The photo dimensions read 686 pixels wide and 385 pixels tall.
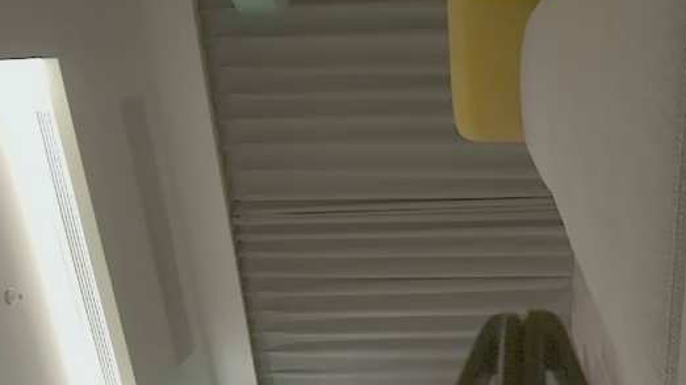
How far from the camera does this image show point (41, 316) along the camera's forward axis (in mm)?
3148

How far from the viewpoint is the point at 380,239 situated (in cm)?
390.1

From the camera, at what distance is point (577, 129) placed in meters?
0.899

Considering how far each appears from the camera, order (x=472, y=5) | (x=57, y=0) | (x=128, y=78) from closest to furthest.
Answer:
1. (x=472, y=5)
2. (x=57, y=0)
3. (x=128, y=78)

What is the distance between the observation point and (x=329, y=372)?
4.167 metres

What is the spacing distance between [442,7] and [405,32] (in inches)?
9.25

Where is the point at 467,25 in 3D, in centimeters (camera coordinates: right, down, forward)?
(50.8, -68.4, 272.0)

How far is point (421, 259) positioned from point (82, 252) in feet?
5.596

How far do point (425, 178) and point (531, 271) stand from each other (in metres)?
0.850

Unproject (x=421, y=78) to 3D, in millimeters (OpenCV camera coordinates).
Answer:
(431, -622, 3654)

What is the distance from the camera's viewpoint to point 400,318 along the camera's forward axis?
398.9cm

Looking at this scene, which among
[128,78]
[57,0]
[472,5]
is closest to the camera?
[472,5]

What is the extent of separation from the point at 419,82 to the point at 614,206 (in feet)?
10.039

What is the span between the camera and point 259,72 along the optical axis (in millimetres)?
3833

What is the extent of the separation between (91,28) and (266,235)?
133.4cm

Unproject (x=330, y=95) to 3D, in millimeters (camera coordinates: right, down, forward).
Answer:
(-48, -522, 3773)

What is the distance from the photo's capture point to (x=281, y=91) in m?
3.823

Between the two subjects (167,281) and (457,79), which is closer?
(457,79)

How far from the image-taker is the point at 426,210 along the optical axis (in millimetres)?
3807

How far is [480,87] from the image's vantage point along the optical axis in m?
2.783

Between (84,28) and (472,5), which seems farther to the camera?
(84,28)

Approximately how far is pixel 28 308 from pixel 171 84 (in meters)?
1.395

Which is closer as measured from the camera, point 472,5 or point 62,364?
point 472,5
